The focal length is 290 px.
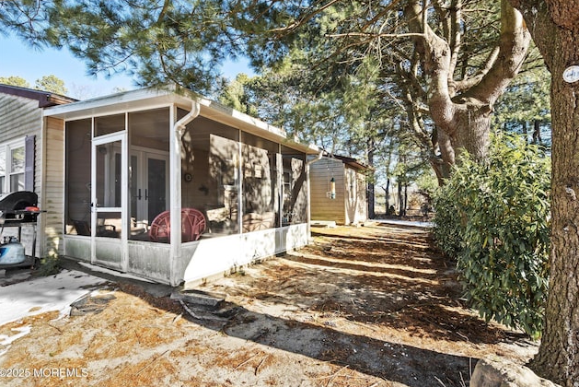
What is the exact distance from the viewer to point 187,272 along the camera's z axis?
4130 mm

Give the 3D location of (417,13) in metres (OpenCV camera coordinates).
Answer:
(2.21, -3.11, 4.94)

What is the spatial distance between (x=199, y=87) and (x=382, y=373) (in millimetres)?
4093

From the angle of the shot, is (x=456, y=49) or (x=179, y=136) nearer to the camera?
(x=179, y=136)

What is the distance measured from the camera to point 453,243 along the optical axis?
5818mm

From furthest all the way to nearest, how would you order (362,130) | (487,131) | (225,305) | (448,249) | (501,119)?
(501,119) > (362,130) > (448,249) > (487,131) > (225,305)

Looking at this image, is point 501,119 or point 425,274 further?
point 501,119

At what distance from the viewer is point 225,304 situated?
3570 mm

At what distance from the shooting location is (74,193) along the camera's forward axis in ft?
17.0

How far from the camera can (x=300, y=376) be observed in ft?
7.10

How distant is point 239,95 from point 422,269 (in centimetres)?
769

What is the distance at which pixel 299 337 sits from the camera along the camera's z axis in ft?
9.08

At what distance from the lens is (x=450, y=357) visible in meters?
2.37

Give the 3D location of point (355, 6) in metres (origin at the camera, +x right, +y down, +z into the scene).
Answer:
(1.10, -3.09, 4.75)

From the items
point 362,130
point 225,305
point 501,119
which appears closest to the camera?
point 225,305

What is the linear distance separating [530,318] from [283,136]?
5005 millimetres

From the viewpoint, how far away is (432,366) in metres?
2.26

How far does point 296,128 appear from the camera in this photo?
19.6 ft

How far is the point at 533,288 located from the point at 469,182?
115 centimetres

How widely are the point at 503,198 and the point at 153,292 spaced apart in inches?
164

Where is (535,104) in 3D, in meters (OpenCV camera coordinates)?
(9.38, -3.39, 10.89)

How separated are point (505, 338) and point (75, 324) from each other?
14.0 feet

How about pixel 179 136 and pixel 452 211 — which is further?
pixel 452 211
